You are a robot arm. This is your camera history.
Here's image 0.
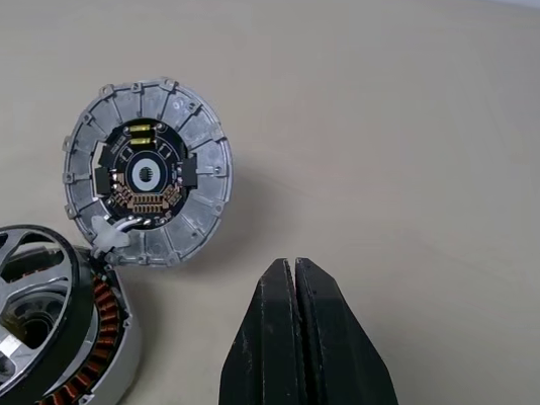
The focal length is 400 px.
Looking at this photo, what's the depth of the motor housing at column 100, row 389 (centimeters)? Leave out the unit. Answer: 15
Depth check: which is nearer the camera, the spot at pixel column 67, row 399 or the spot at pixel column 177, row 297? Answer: spot at pixel column 67, row 399
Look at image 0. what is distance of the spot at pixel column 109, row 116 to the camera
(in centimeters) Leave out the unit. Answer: 19
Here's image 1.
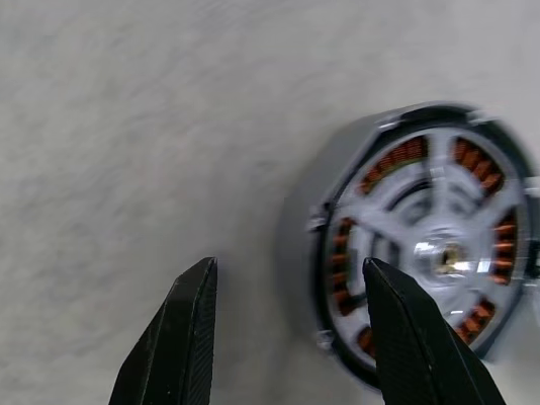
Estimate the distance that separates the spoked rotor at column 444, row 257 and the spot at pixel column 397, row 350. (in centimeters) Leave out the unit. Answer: 4
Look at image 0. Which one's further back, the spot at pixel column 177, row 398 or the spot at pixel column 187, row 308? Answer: spot at pixel column 187, row 308
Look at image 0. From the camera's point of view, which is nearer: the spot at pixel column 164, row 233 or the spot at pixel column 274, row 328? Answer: spot at pixel column 274, row 328
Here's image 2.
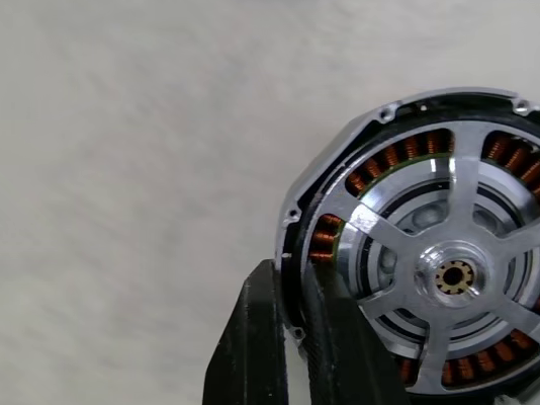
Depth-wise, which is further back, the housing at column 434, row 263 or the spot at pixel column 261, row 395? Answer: housing at column 434, row 263
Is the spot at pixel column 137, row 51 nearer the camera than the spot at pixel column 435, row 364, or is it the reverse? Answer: spot at pixel column 435, row 364
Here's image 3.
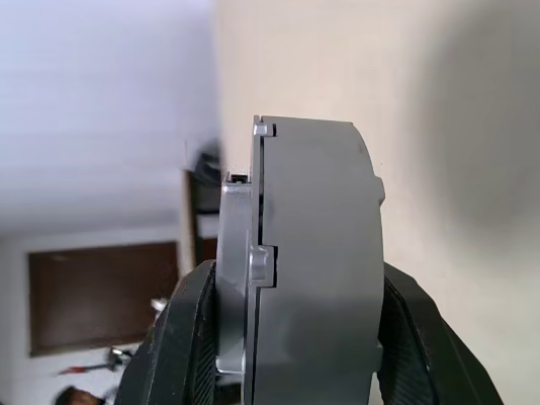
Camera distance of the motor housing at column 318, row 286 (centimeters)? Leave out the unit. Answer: 7
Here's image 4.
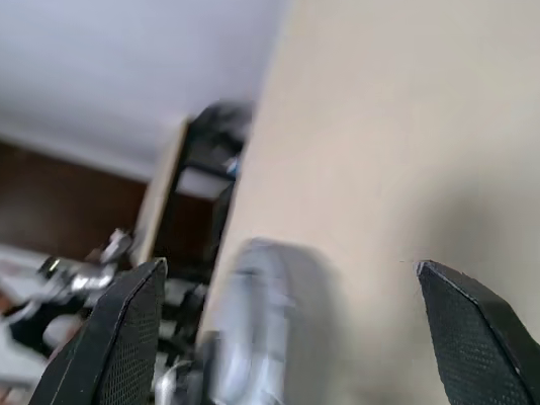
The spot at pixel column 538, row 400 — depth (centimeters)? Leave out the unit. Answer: 6
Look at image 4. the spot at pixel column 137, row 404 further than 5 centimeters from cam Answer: yes
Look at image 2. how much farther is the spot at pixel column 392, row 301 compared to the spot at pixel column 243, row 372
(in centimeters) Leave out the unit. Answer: 3
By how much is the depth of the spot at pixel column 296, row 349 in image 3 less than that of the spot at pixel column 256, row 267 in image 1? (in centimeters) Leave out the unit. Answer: 3
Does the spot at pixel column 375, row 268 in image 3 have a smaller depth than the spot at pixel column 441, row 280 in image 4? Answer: yes
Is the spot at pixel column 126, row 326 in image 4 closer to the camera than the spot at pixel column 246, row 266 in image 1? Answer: yes
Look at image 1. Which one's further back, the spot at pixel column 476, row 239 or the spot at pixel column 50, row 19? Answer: spot at pixel column 476, row 239
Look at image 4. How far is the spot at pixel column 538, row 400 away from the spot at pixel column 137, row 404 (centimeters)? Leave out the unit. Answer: 7
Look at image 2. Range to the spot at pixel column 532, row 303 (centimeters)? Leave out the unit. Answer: 10
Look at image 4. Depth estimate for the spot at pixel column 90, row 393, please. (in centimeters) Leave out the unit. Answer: 6
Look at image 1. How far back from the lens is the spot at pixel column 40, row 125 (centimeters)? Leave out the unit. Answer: 9
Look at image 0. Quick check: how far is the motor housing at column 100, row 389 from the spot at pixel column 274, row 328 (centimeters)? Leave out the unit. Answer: 11
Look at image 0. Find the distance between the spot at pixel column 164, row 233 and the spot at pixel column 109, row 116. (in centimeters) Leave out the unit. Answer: 6
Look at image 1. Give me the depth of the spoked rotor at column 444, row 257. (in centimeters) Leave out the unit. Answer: 11
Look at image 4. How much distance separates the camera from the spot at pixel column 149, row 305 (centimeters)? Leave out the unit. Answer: 9
